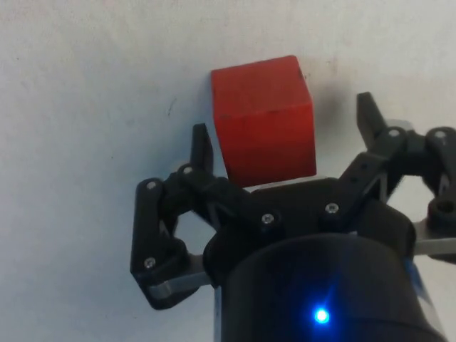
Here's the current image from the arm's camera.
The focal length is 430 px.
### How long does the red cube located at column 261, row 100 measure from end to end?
6.7 cm

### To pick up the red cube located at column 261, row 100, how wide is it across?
4.8 cm

